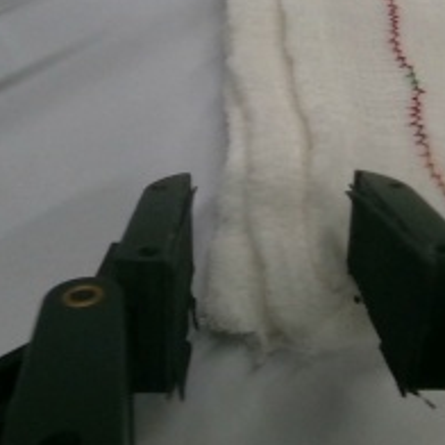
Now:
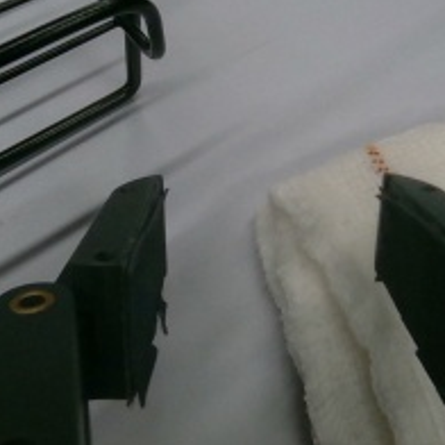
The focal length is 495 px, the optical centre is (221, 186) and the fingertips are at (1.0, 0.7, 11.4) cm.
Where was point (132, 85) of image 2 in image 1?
out of view
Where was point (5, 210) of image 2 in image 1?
out of view
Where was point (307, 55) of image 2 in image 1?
out of view
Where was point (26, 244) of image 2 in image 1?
out of view
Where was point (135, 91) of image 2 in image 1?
out of view
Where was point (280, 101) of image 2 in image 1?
[144, 13]
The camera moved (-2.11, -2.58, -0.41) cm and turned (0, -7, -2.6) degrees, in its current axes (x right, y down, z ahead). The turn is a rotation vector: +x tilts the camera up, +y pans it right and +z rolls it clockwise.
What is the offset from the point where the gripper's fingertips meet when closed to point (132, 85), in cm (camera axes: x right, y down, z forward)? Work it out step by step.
In image 1: out of view, so can't triangulate
Estimated depth ~ 14.3 cm
Right of the camera = (x - centre x) * depth / focal length = (132 - 221) * 14.3 / 495 = -2.6 cm
Down from the camera = (y - centre y) * depth / focal length = (85 - 186) * 14.3 / 495 = -2.9 cm
Offset = (right, down, depth) - fingertips = (-2.6, -2.9, 14.3) - (1.0, 0.7, 11.4) = (-3.6, -3.6, 2.9) cm
Would the fingertips close on that exact spot? no
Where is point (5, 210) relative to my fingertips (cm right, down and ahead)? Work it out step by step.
In image 1: out of view, so can't triangulate
Estimated depth ~ 12.9 cm
Right of the camera = (x - centre x) * depth / focal length = (5 - 221) * 12.9 / 495 = -5.6 cm
Down from the camera = (y - centre y) * depth / focal length = (210 - 186) * 12.9 / 495 = 0.6 cm
Offset = (right, down, depth) - fingertips = (-5.6, 0.6, 12.9) - (1.0, 0.7, 11.4) = (-6.6, -0.1, 1.5) cm
Would the fingertips close on that exact spot? no
